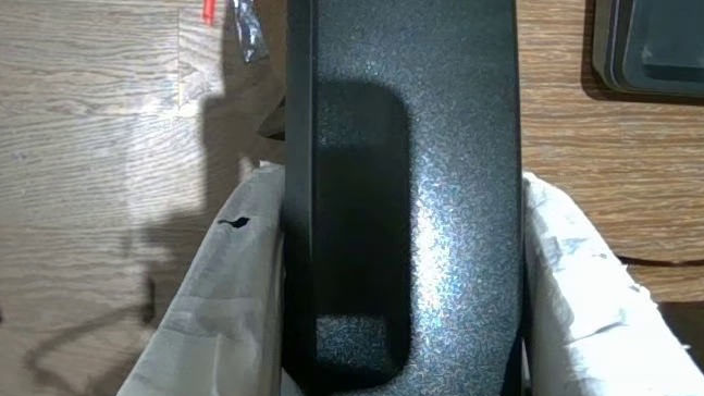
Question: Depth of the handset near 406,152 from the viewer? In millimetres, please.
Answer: 98 millimetres

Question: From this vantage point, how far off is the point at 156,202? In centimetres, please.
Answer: 86 centimetres

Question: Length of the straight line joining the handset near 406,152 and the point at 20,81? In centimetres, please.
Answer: 82 centimetres

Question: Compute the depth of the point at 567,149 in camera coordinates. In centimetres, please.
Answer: 35 centimetres

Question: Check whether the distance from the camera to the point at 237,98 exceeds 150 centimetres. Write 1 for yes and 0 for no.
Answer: 0

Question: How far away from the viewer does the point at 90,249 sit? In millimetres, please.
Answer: 840 millimetres

